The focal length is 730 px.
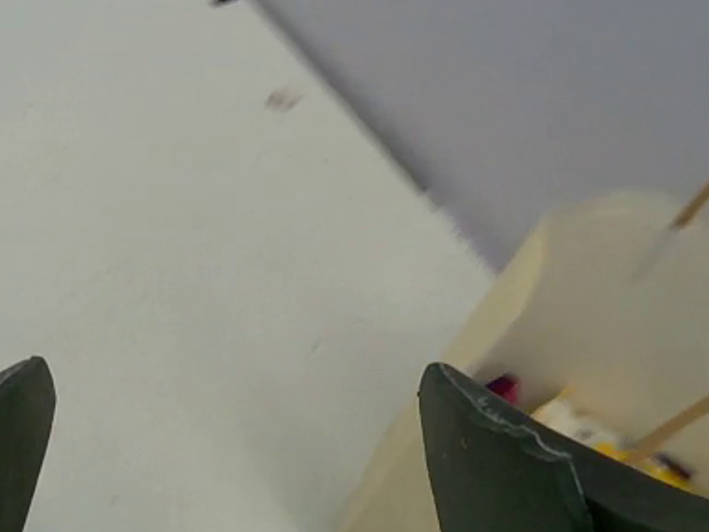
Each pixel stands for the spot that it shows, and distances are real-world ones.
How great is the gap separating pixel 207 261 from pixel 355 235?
130 mm

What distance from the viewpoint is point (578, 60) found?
1.624 ft

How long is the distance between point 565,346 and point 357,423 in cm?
18.0

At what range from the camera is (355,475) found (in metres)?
0.508

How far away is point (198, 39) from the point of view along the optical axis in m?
0.740

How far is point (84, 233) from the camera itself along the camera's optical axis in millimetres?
581

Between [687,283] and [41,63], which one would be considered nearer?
[687,283]

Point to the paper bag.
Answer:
(562, 346)

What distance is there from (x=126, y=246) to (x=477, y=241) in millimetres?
301

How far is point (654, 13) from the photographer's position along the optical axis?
441 mm

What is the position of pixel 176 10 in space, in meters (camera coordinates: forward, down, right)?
(0.760, -0.271, -0.190)

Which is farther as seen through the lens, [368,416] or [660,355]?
[368,416]

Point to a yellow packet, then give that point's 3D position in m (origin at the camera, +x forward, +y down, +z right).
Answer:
[615,436], at (0.438, 0.100, 0.151)

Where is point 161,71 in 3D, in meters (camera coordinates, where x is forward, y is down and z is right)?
(0.706, -0.193, -0.191)

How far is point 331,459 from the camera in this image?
0.512m

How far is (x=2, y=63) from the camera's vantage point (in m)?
0.674

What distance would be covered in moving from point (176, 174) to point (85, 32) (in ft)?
0.697

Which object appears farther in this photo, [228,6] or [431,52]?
[228,6]

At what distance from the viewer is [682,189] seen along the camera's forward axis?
18.56 inches
